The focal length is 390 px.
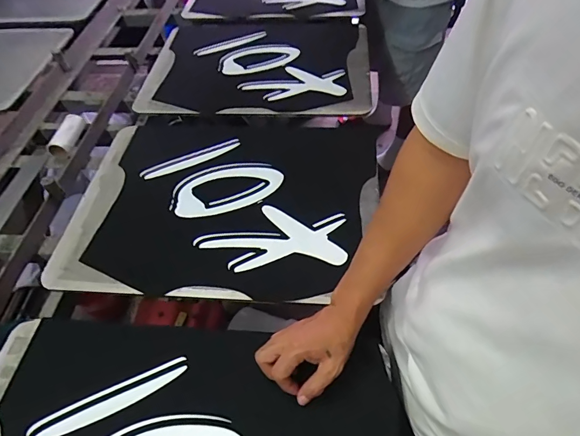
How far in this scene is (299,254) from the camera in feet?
2.09

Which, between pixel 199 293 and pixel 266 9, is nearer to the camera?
pixel 199 293

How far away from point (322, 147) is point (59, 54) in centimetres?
76.7

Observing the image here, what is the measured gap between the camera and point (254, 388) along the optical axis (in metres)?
0.52

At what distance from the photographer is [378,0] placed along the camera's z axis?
1193mm

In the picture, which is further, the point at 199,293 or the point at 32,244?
the point at 32,244

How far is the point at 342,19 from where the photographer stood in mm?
1178

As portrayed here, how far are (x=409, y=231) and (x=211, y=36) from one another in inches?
34.30

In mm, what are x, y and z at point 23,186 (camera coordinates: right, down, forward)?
(-580, -68, 857)

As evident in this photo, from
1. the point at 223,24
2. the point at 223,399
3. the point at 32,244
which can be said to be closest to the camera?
the point at 223,399

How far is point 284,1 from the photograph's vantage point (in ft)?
3.86

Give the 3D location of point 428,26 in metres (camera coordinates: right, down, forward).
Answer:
(0.429, -0.594, 1.219)

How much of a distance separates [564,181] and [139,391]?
1.744 feet

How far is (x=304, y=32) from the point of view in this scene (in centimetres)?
110.6

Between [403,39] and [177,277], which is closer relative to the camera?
[177,277]

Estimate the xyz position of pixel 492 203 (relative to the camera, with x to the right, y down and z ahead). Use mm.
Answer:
(139, -10, 270)

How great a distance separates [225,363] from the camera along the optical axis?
21.62 inches

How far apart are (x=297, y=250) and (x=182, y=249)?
0.19 meters

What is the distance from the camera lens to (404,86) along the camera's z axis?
1394mm

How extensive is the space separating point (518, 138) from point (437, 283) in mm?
177

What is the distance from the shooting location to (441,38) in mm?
1250

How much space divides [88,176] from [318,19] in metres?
0.76

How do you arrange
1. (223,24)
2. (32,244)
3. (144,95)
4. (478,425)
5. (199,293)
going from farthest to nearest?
(223,24) > (144,95) > (32,244) > (199,293) > (478,425)
